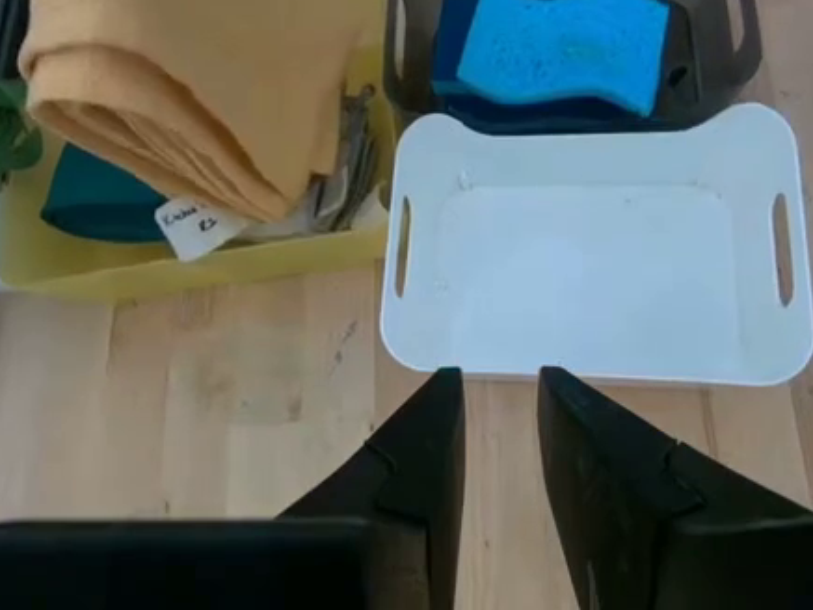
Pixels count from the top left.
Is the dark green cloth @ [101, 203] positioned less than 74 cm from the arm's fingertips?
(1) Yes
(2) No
1
